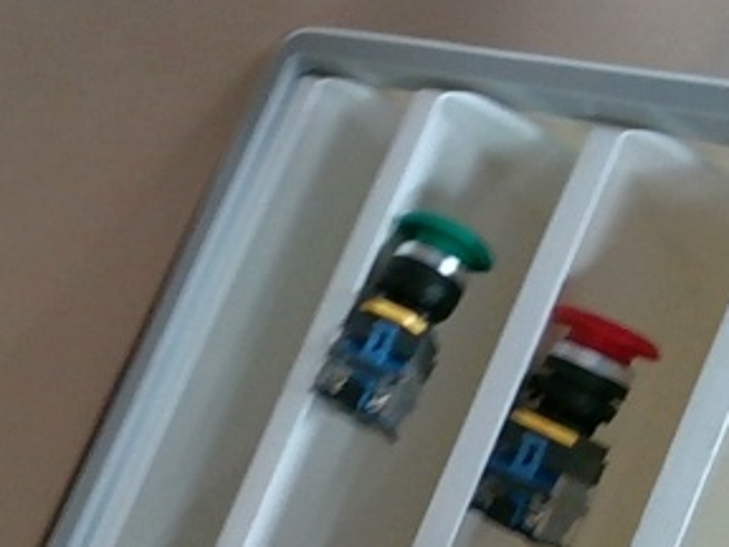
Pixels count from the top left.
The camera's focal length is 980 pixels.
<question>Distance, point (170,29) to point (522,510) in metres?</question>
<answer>0.214 meters.</answer>
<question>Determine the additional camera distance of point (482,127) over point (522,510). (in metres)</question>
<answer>0.053 meters.</answer>
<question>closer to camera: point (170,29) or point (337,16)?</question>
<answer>Point (170,29).</answer>
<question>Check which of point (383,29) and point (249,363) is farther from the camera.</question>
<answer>Point (383,29).</answer>
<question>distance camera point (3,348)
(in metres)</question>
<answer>0.343 meters.</answer>
